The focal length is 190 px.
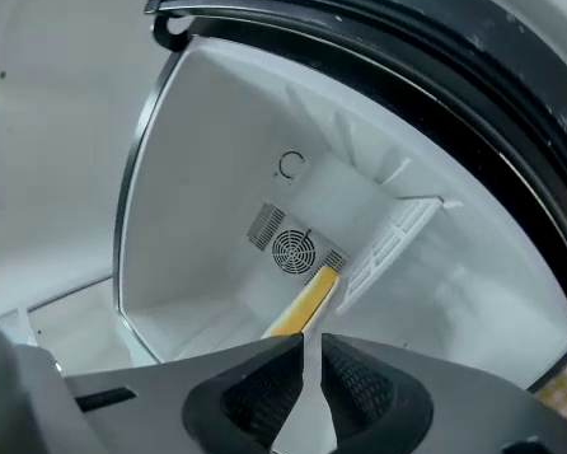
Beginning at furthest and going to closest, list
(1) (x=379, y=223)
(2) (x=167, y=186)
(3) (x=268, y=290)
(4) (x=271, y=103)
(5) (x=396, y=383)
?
(3) (x=268, y=290)
(1) (x=379, y=223)
(2) (x=167, y=186)
(4) (x=271, y=103)
(5) (x=396, y=383)

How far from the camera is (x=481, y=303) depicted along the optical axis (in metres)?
0.154

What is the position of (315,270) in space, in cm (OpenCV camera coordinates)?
(5.5, 7.4, 32.0)

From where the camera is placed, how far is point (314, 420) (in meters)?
0.229

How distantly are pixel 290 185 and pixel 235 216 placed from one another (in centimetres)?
12.1

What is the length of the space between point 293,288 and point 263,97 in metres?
0.300

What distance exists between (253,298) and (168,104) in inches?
13.98

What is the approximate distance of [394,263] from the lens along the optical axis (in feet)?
0.885

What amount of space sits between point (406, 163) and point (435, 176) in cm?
2.1

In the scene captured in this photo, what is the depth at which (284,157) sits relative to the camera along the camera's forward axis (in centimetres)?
32.3

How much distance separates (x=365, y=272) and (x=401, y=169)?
3.40 inches

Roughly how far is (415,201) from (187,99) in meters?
0.237

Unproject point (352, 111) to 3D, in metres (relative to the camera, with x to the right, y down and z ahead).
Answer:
(0.035, -0.063, 0.092)

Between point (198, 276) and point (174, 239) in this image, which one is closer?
point (174, 239)

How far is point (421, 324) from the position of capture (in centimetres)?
23.9

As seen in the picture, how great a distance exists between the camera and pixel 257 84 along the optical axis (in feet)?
0.481

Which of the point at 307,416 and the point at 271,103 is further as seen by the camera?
the point at 307,416

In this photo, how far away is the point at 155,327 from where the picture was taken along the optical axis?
261 mm

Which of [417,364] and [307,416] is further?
[307,416]

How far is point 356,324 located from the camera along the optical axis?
30.7 centimetres

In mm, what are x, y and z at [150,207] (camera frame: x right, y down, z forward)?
(-158, -24, 211)

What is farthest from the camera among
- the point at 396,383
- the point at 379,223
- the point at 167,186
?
the point at 379,223

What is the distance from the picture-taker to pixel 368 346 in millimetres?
78
